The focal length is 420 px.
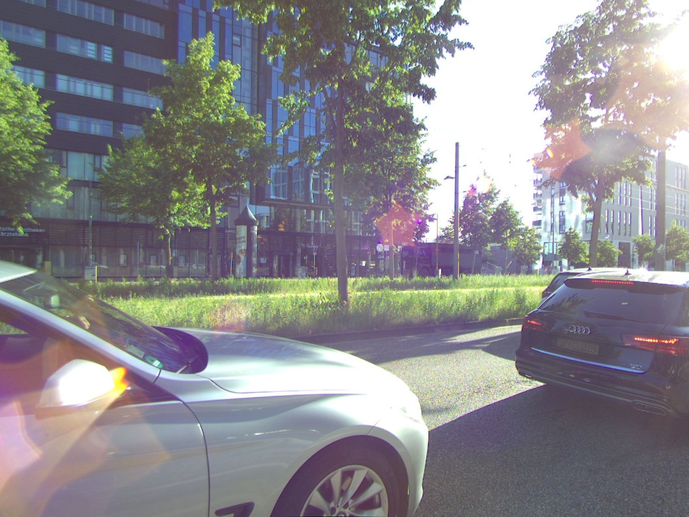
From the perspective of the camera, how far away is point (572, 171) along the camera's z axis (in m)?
13.7

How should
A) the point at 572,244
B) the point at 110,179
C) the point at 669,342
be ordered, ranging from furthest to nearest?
the point at 572,244 > the point at 110,179 > the point at 669,342

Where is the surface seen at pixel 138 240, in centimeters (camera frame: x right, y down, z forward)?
(-1969, -166, 4016)

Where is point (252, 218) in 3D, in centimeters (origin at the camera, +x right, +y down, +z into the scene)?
(-641, -269, 2926)

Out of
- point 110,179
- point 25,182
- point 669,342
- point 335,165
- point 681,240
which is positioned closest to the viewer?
point 669,342

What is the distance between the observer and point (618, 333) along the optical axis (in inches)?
152

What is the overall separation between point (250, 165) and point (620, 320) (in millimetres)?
17249

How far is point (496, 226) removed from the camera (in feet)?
92.9

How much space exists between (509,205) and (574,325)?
26.3 metres

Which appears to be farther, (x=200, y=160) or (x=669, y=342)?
(x=200, y=160)

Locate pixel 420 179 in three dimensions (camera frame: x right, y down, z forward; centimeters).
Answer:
(428, -427, 2403)

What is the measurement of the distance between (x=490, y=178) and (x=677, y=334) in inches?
1706

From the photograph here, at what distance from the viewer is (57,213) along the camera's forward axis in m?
36.7

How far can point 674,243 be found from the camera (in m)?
67.6

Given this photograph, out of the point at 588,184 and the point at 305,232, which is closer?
the point at 588,184

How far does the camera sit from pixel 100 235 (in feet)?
126

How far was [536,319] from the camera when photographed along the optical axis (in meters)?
4.75

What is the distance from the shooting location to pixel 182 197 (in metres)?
28.8

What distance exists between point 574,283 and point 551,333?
77cm

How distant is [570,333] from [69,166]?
43318 millimetres

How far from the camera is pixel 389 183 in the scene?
22.2m

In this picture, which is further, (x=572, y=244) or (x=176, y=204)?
(x=572, y=244)

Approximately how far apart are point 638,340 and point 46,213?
43377 millimetres
